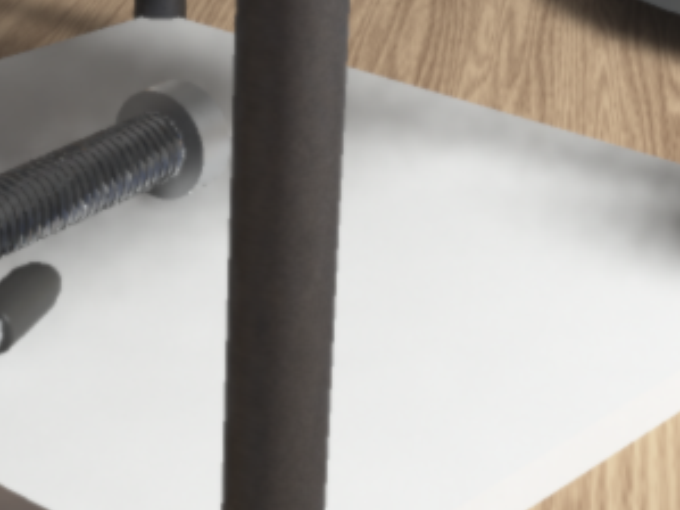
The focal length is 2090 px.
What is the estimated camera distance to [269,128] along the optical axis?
1.117 feet

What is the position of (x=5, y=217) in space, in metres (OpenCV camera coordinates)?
(-0.082, -0.009, 0.509)

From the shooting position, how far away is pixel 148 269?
1.745 ft

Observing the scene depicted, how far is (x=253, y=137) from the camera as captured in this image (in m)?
0.343

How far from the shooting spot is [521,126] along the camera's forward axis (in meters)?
0.643

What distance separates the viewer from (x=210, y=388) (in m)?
0.474

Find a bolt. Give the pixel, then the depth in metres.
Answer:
(67,185), 0.528 metres

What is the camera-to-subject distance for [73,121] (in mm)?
629

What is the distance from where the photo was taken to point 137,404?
0.465 metres

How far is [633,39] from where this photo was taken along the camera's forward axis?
76.6 cm
